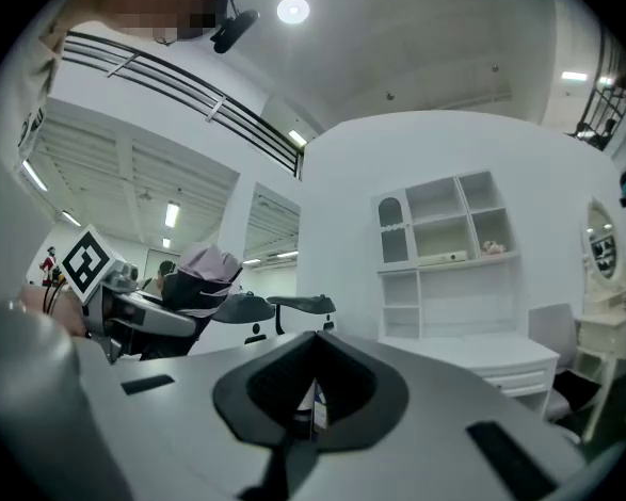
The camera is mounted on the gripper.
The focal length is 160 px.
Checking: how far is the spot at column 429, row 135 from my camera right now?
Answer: 1.245 meters
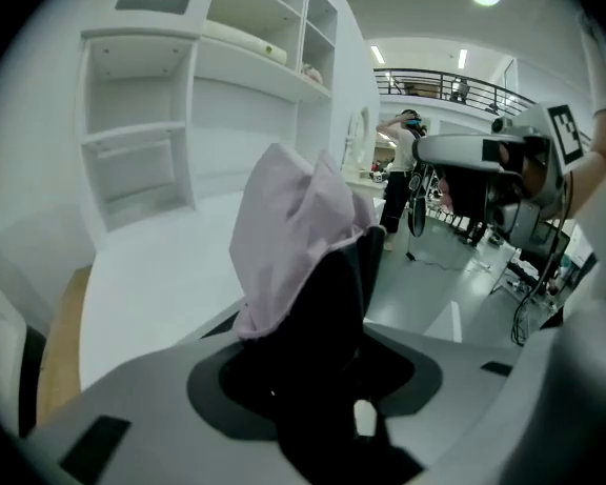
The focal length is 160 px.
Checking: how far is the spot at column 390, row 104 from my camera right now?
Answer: 2.675 meters
